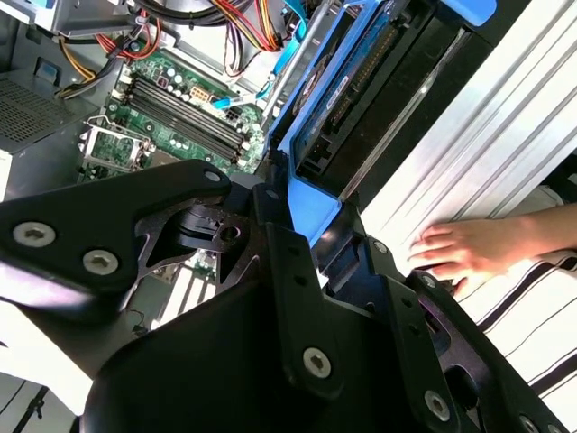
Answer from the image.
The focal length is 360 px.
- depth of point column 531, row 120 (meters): 0.42
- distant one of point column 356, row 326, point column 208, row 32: point column 208, row 32
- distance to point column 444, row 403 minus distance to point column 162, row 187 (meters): -0.02
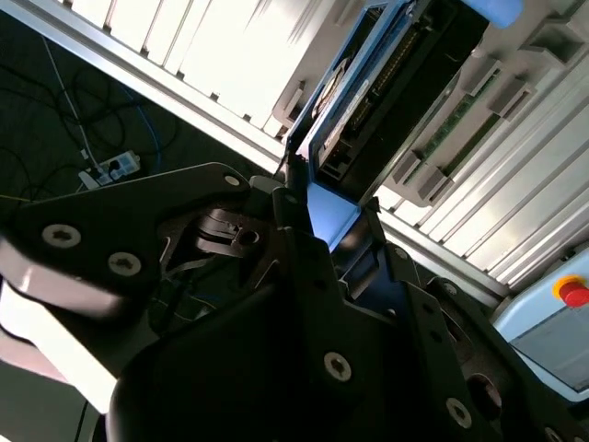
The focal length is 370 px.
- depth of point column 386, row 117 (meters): 0.13
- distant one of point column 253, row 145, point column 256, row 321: point column 253, row 145
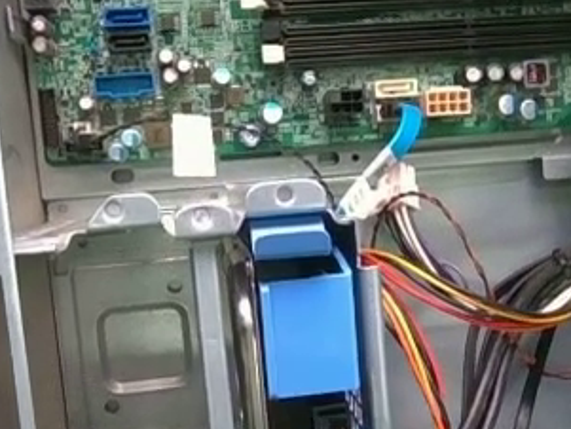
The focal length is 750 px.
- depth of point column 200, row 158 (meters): 0.26
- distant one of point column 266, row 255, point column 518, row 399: point column 518, row 399
